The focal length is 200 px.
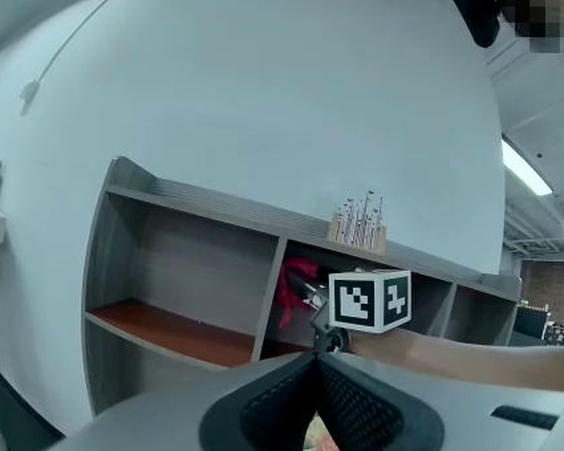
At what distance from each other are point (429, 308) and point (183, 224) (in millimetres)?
519

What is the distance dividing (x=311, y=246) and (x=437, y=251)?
34.8 centimetres

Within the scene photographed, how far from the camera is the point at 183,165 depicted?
1.397ft

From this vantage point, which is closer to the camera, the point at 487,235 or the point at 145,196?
the point at 145,196

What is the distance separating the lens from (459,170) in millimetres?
434

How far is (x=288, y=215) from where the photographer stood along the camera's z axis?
403 millimetres

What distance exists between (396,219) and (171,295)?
20.23 inches

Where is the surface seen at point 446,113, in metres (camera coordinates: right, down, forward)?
(0.487, -0.375, 0.463)

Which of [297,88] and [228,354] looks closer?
[228,354]

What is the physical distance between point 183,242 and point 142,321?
0.169 meters

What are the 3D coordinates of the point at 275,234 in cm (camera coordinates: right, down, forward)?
(-0.9, 1.2, 27.4)

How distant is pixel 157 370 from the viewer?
358 mm

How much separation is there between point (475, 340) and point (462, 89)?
85.6 centimetres

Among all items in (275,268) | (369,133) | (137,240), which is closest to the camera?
(275,268)

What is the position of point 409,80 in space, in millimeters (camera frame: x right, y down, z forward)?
(362, -465, 477)

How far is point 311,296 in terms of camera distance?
270 millimetres

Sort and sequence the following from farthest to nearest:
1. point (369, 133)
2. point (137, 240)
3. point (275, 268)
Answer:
point (369, 133) → point (137, 240) → point (275, 268)

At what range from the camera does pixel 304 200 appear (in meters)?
0.413

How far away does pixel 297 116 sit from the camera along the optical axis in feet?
1.462

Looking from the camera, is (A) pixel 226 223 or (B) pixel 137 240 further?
(B) pixel 137 240

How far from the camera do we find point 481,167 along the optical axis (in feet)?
1.439

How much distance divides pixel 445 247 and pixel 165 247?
2.135 feet

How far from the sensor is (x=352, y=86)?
1.522 ft
